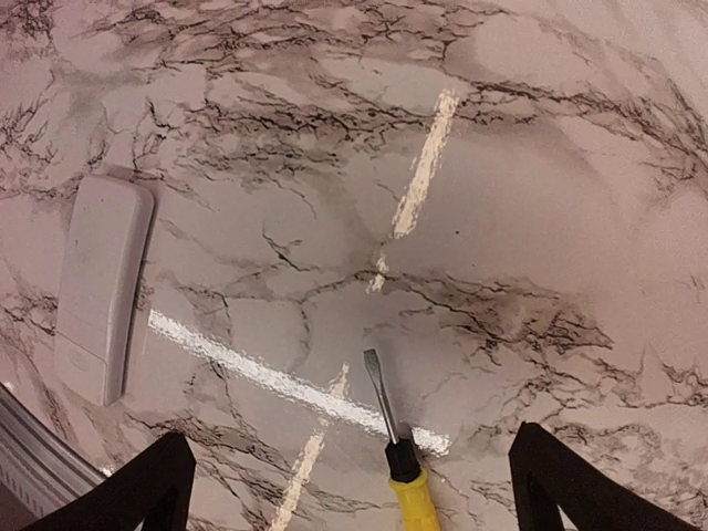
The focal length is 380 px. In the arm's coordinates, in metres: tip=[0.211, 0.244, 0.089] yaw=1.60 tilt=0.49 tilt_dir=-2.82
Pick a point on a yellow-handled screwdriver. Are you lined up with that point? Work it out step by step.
Yellow-handled screwdriver: pixel (409, 478)
Where the gripper would land: (374, 377)
Offset right in the picture ≈ 0.018 m
Offset up in the picture ≈ -0.051 m
Picture right, in the arm's axes = (cos(yaw), sin(yaw)) = (cos(1.60), sin(1.60)) = (-0.029, 1.000)
Picture up, in the arm's axes = (-sin(yaw), cos(yaw)) = (-1.000, -0.029)
Move = offset right × picture right + offset up × picture up = 0.018 × (-0.029, 1.000) + (-0.051) × (-1.000, -0.029) = (0.050, 0.019) m
Target = tip + move = (0.211, 0.244) + (0.050, 0.019) = (0.261, 0.263) m
Distance to move = √(0.050² + 0.019²) = 0.053 m
Lined up (within 0.02 m)? 0.053 ≥ 0.02, so no
